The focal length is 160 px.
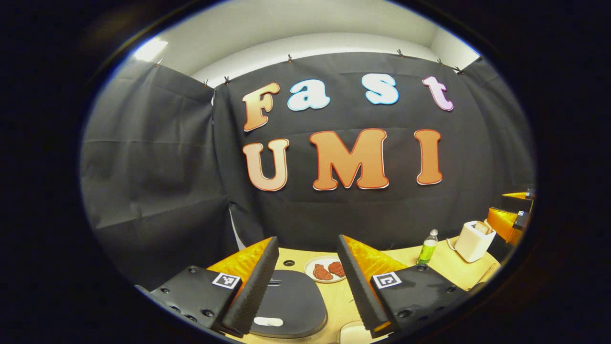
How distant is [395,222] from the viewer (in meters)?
0.599

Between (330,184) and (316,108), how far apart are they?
44.1 cm

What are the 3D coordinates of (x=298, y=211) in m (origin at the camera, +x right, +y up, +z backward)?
(-0.041, -0.229, -0.781)

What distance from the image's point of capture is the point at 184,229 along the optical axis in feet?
1.855

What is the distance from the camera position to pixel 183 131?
2.214 feet

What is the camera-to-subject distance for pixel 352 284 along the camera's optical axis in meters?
0.077

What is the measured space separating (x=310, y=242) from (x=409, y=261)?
53.9cm

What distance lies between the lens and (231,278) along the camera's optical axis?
64 mm

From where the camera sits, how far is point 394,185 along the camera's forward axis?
0.611m

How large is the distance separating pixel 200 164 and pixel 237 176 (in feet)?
0.890

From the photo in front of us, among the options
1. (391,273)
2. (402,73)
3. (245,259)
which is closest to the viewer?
(391,273)

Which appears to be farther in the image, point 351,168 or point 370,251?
point 351,168

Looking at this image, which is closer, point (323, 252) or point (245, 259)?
point (245, 259)

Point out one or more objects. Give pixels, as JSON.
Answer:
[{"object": "pale button", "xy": [268, 321]}, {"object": "white toaster", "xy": [472, 234]}, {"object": "rice cooker", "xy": [291, 306]}, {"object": "green bottle", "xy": [427, 248]}]

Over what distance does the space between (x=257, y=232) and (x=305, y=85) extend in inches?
45.33

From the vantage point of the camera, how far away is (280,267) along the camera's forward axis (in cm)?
56.2

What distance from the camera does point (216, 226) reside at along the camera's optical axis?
83.2cm

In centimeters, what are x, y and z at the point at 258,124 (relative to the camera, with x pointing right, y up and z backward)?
(-29.0, 33.5, -85.1)
